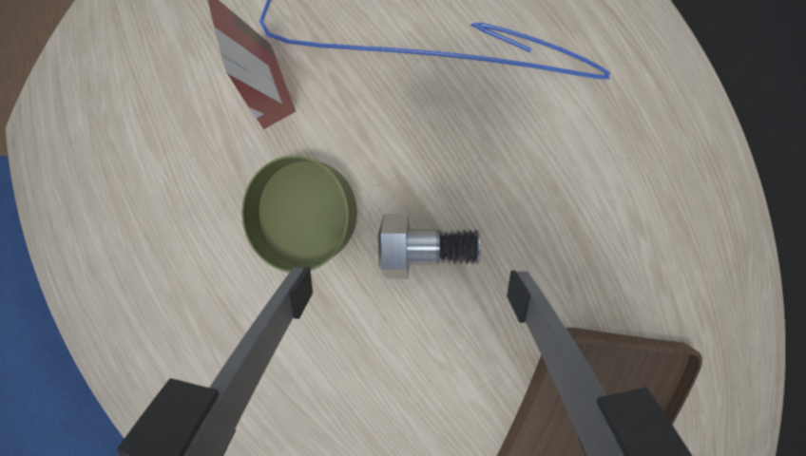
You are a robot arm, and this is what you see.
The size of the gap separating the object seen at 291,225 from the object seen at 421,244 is 1.7 cm.
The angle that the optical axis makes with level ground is 82 deg.
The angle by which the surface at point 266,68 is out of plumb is 0 deg.
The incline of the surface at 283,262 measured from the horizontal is 87 deg.
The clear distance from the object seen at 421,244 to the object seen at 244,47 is 8.6 cm.
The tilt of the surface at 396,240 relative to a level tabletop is 0 deg.
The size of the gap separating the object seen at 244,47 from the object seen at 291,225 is 2.9 cm.
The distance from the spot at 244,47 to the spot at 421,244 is 14.0 cm.
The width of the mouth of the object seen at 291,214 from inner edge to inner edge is 6.3 cm.
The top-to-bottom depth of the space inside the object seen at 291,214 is 1.8 cm.
